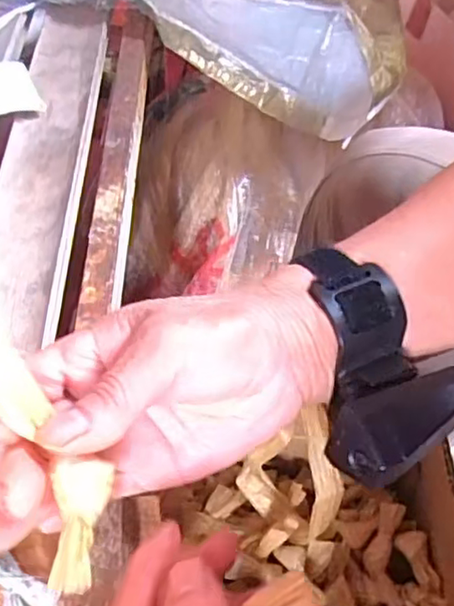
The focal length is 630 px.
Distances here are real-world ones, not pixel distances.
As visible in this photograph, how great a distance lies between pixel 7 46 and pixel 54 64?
4.3 centimetres

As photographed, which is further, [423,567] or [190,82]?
[190,82]

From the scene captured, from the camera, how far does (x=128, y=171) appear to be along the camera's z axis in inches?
18.45

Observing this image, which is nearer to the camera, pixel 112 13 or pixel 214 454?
pixel 214 454

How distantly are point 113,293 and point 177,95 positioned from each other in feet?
1.08

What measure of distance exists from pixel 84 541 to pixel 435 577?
341mm

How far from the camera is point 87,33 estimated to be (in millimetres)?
546

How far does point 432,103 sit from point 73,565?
2.180 feet

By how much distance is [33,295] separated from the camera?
1.300 feet

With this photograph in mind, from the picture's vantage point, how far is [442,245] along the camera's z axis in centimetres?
28.4

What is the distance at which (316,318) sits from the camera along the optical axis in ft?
0.88

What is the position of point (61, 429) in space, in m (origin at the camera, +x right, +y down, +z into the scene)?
(-0.058, 0.045, 0.221)

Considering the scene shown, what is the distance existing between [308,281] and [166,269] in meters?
0.35

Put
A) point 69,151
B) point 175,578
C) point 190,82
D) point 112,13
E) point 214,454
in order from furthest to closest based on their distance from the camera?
point 190,82, point 112,13, point 69,151, point 214,454, point 175,578

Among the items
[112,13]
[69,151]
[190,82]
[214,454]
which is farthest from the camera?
[190,82]

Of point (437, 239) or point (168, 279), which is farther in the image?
point (168, 279)

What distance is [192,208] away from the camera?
591mm

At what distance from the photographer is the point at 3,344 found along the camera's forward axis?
0.37 m

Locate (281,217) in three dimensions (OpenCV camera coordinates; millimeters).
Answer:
(55, -87, 639)

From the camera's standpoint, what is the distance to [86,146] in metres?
0.47

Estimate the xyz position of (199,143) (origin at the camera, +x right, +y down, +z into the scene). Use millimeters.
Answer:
(-27, -153, 604)

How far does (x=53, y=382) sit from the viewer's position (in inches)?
9.70

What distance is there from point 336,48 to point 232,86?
10.6 centimetres
